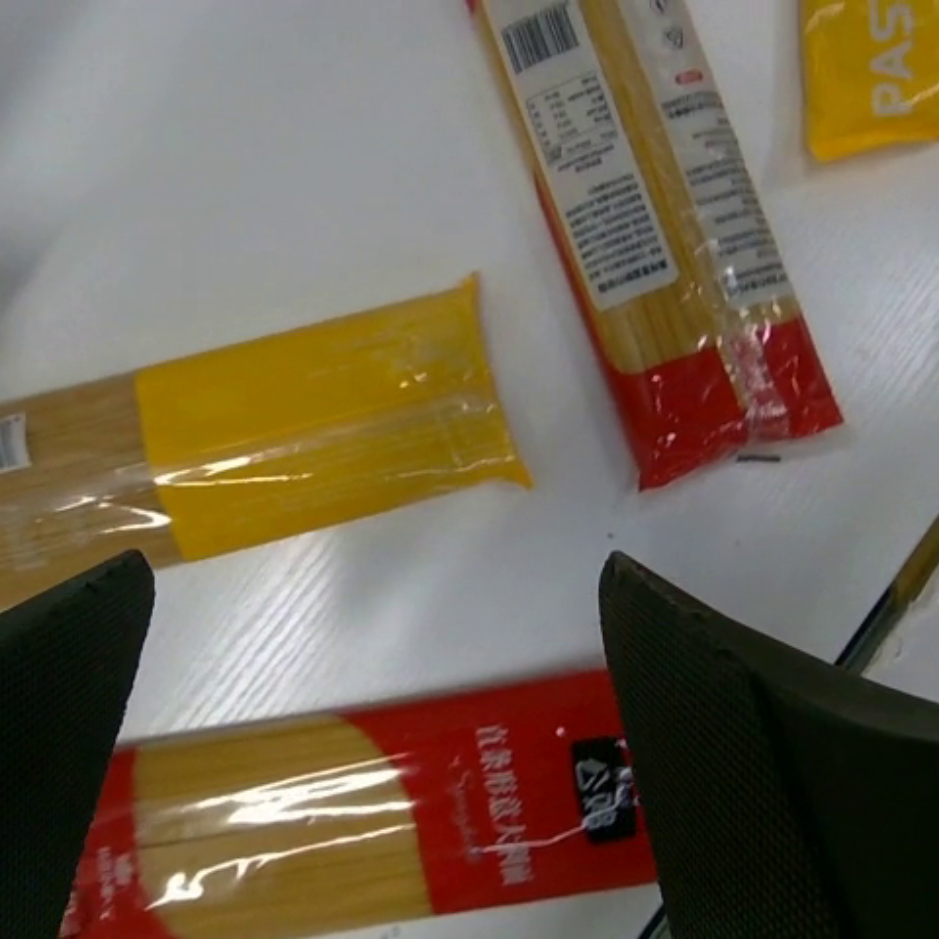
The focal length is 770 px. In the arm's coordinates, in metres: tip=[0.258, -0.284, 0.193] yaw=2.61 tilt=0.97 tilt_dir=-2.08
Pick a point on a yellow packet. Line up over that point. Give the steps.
Yellow packet: pixel (898, 69)
Where the gripper would land: (403, 553)
Gap right in the image ≈ 0.200 m
Gap up in the image ≈ 0.196 m
Image right, in the arm's axes = (cos(yaw), sin(yaw)) = (cos(2.61), sin(2.61)) = (-0.862, 0.507)
Image up, in the arm's axes = (-sin(yaw), cos(yaw)) = (-0.507, -0.862)
Move = gap right × image right + gap up × image up = 0.200 × (-0.862, 0.507) + 0.196 × (-0.507, -0.862) = (-0.272, -0.068) m
Goal = tip + move = (0.258, -0.284) + (-0.272, -0.068) = (-0.014, -0.352) m
Length of the move = √((-0.272)² + (-0.068)²) = 0.280 m
Lined up before the move (within 0.02 m)? 0.280 ≥ 0.02, so no
